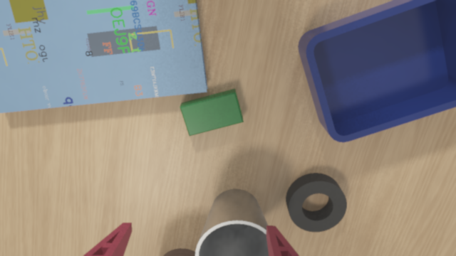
Moving forward 13 in along where it's aimed, does the hand stay short of the tray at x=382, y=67? Write 1 for yes and 0 for no.
0

What is the full left/right, up/down, forward/back move of the jaws toward the book? Reply in plain English.
The fingertips need to go 4.2 in to the left, 2.0 in up and 8.1 in forward.

How much further along its pointing direction must the tool tip go to reach the level of the block? Reply in plain English.
About 8.1 in.

